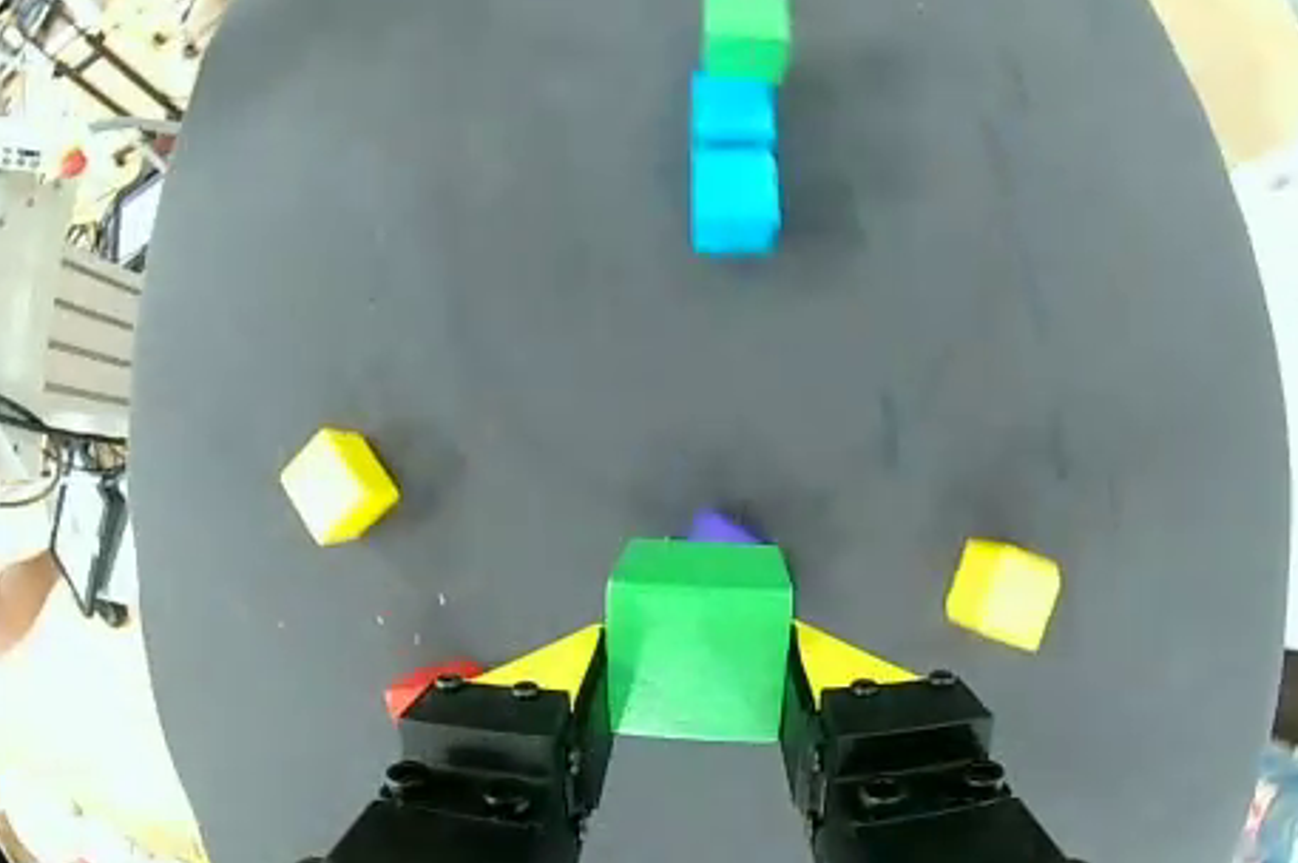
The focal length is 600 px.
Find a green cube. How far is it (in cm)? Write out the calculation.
Position in the image: (702, 642)
Endpoints: (602, 635), (787, 645)
Span in pixels = sqrt((787 - 602)^2 + (645 - 635)^2) = 185 px
True span ≈ 3.1 cm
Distance from the camera = focal length * true span / span in pixels = 600 * 3.1 / 185 = 10.1 cm
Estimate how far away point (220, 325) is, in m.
0.218
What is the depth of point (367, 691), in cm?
20.6
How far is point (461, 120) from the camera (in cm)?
23.6
